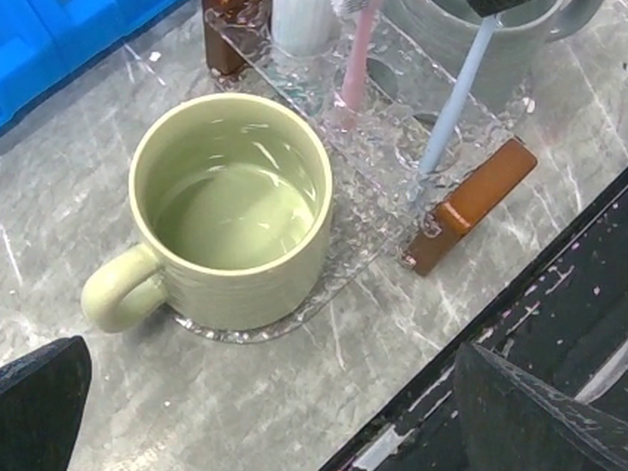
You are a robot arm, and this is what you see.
Q: The green mug seen at (262, 277) and pixel (517, 442): which is further from the camera?
A: the green mug seen at (262, 277)
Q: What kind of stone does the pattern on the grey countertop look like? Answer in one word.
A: Marble
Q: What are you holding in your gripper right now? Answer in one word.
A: Nothing
Q: If I'm looking through this camera, how far away is pixel (92, 354)?
A: 34.3 cm
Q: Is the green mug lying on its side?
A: No, the green mug is standing upright.
